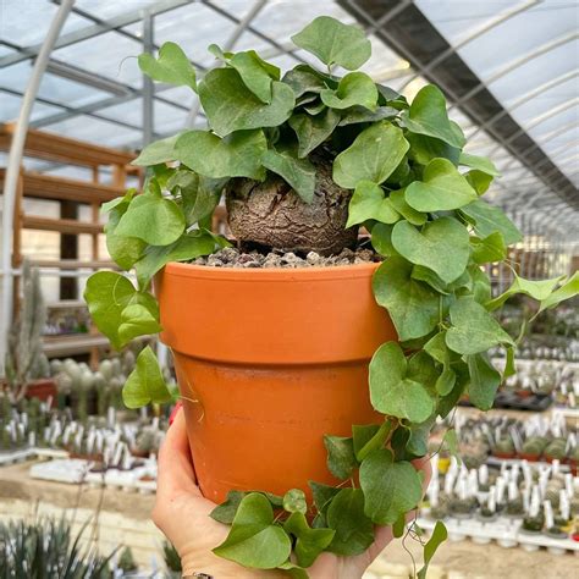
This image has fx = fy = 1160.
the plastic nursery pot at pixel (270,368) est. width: 12.5 cm
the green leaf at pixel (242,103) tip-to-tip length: 5.4 cm
